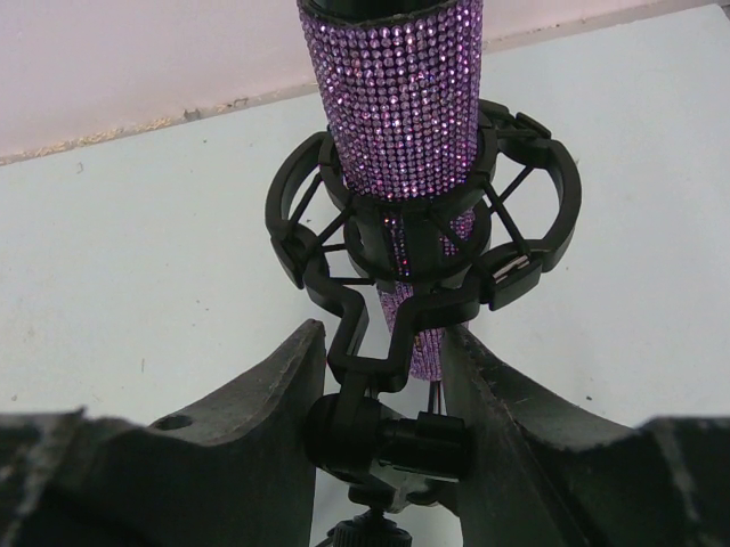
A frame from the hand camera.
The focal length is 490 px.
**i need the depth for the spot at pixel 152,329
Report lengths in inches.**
14.6in

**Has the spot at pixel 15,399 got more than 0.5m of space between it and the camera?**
No

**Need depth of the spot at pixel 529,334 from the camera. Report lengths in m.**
0.299m

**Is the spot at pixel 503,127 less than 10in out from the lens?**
Yes

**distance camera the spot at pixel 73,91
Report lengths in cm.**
46.8cm

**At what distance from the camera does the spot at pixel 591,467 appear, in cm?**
4.4cm

